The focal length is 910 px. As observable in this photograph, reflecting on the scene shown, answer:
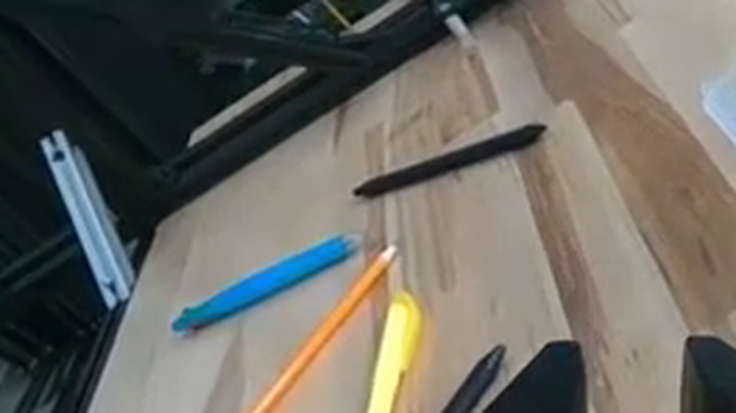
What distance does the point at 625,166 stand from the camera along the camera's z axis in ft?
1.404

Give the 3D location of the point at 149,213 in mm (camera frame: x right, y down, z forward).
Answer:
(-181, 6, 816)

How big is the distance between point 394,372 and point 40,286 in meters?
0.538

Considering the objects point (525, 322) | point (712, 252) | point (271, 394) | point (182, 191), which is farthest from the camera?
point (182, 191)

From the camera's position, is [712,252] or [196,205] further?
[196,205]

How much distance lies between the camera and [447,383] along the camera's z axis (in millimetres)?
389

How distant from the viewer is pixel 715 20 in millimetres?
478

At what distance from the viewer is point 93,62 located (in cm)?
79.5

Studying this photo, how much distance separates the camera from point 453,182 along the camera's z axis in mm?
529

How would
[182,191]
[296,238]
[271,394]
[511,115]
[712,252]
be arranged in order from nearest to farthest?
1. [712,252]
2. [271,394]
3. [511,115]
4. [296,238]
5. [182,191]

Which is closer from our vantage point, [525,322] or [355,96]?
[525,322]

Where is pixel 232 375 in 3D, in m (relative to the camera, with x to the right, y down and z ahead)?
(-0.072, 0.094, 0.520)

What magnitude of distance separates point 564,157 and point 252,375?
20.6cm

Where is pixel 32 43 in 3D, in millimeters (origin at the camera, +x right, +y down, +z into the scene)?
(-256, -127, 763)

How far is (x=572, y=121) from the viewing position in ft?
1.622

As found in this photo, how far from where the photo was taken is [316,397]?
449 millimetres

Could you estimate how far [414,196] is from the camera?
0.550m

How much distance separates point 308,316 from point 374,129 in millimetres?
199

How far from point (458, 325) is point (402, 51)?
14.65 inches

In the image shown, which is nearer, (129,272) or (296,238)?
(296,238)

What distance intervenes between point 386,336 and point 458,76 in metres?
0.274

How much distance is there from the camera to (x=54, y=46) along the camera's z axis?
77.2cm

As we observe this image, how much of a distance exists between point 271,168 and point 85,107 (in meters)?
0.165
